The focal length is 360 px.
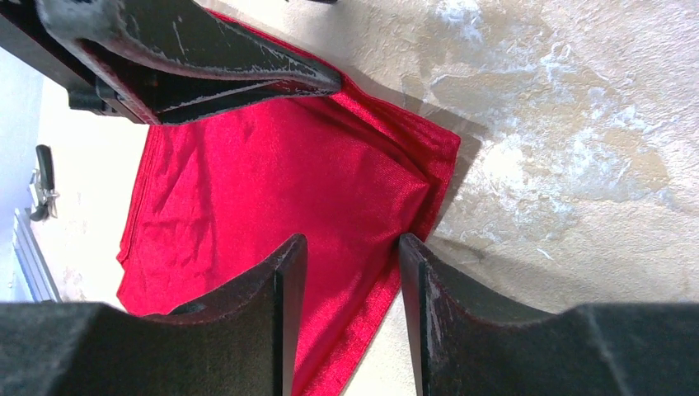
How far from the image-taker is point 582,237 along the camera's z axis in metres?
0.12

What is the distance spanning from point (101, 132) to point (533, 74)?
15.72 inches

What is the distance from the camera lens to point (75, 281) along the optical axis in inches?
17.10

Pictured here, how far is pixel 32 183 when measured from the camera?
0.49 m

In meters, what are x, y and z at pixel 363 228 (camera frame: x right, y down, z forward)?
(0.003, 0.011, 0.162)

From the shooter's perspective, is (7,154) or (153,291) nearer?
(153,291)

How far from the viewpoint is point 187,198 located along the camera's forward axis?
0.26 metres

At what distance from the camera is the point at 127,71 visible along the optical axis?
0.337ft

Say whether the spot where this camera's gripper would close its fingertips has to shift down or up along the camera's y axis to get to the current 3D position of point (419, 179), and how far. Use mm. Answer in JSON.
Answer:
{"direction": "up", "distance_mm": 25}

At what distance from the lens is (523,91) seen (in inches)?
4.90

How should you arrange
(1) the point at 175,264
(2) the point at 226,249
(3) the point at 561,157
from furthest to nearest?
(1) the point at 175,264
(2) the point at 226,249
(3) the point at 561,157

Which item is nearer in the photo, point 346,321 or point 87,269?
point 346,321

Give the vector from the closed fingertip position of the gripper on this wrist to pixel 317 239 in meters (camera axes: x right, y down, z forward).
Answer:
(-0.018, 0.003, 0.030)

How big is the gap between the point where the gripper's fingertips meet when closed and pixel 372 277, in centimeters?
2.3

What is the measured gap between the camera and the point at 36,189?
0.49 metres

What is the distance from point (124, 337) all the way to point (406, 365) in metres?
0.14

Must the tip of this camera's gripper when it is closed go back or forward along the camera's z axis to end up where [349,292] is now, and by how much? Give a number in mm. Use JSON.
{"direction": "forward", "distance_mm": 19}

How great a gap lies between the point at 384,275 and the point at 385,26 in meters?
0.11

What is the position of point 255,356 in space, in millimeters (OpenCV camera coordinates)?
(-21, 32, 75)

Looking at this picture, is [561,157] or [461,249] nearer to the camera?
[561,157]

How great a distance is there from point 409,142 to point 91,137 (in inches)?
15.10

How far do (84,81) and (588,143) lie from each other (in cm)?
16.4

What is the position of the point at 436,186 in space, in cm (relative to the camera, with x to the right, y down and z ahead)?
(3.2, -0.7, 14.3)

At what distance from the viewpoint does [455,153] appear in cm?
13.9

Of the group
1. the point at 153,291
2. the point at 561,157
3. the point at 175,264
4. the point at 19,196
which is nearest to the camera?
the point at 561,157

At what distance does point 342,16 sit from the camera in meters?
0.17

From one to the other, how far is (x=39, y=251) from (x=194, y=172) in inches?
18.29
